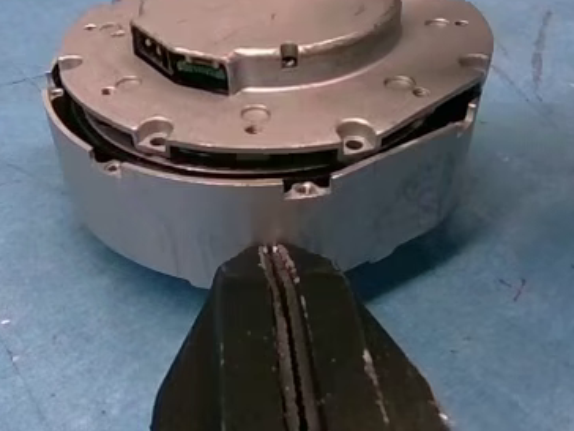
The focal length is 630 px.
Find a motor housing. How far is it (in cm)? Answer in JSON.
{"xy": [182, 234], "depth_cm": 10.8}
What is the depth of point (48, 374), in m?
0.12
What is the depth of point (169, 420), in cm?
6.5
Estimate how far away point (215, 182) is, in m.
0.10
